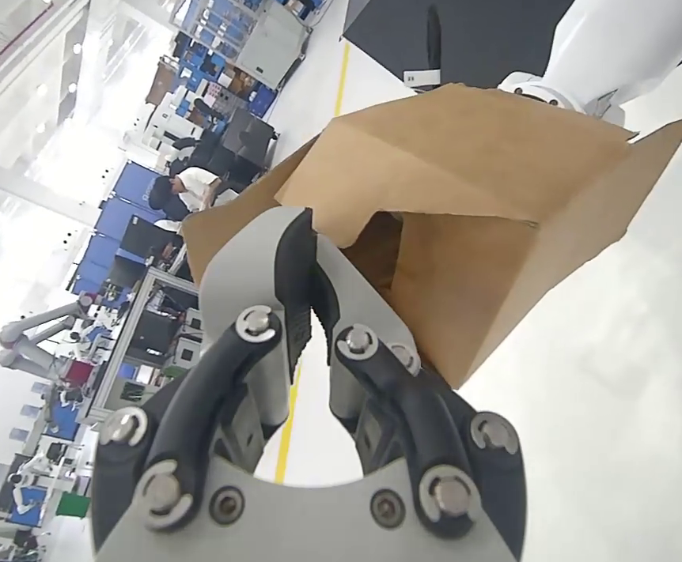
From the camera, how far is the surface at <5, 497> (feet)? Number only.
18.7

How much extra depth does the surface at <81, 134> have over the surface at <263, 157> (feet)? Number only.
7.2

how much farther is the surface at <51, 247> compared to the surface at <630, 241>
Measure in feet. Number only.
20.1

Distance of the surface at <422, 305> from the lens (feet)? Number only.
0.5

